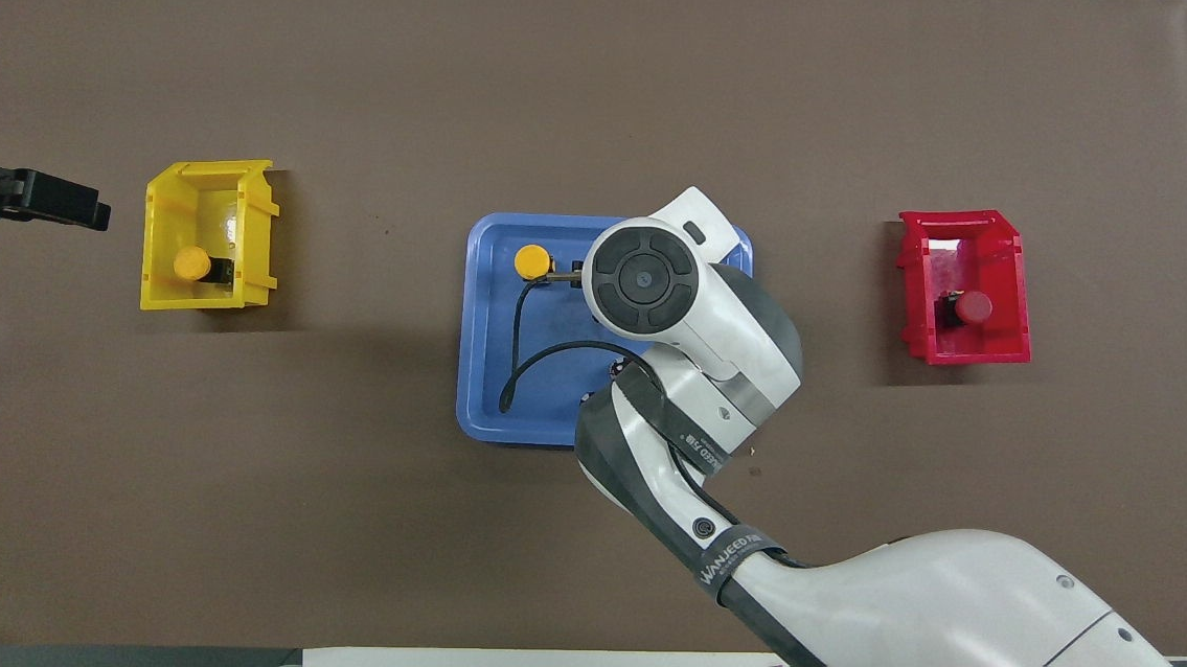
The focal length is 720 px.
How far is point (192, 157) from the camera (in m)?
0.876
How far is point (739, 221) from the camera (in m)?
0.870
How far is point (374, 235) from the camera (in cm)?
87.1
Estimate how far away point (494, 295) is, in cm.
85.2
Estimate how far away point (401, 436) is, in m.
0.842
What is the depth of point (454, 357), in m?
0.846
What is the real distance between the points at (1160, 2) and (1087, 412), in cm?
51.8
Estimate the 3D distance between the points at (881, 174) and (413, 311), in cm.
59.0
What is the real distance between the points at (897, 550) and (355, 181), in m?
0.734
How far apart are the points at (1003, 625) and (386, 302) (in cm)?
70.7
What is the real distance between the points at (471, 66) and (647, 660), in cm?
73.5
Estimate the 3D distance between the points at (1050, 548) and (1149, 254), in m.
0.370
